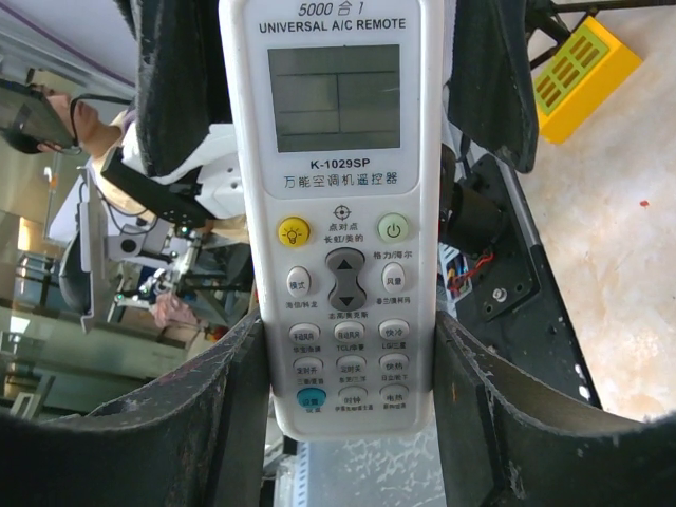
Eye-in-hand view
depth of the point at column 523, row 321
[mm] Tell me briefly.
In camera coordinates, the point at column 523, row 321 has a depth of 403 millimeters.

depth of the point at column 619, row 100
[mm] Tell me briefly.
In camera coordinates, the point at column 619, row 100 has a depth of 385 millimeters.

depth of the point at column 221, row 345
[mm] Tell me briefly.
In camera coordinates, the point at column 221, row 345 has a depth of 111 millimeters.

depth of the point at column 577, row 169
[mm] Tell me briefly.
In camera coordinates, the point at column 577, row 169 has a depth of 404 millimeters.

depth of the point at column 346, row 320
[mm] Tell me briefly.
In camera coordinates, the point at column 346, row 320 has a depth of 125 millimeters.

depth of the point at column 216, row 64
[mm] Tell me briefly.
In camera coordinates, the point at column 216, row 64 has a depth of 170 millimeters.

